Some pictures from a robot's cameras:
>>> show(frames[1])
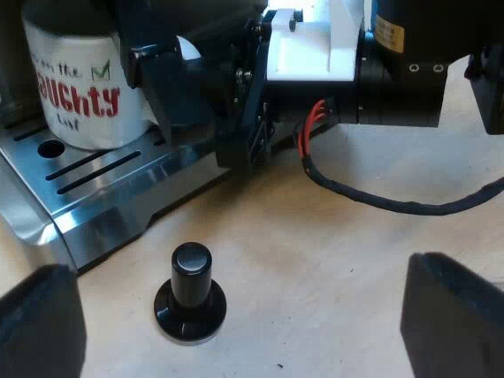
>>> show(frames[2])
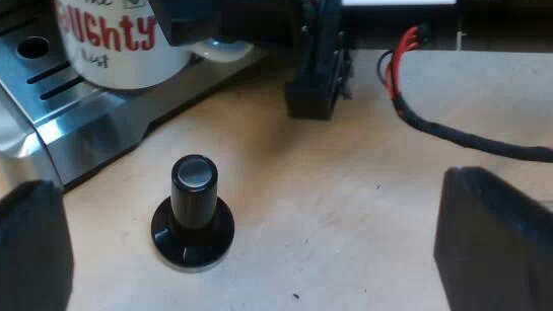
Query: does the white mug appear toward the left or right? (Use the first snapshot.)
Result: Left.
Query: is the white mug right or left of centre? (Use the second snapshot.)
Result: Left.
